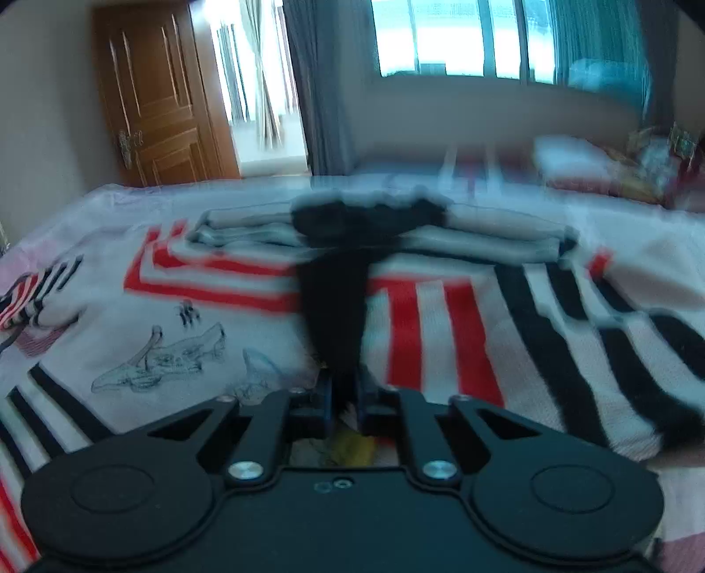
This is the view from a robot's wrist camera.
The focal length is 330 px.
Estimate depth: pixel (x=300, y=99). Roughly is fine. Around 158 cm
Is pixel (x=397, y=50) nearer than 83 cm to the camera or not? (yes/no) No
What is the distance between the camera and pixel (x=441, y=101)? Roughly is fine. Around 149 cm
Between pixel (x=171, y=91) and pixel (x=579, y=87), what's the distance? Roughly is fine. Around 246 cm
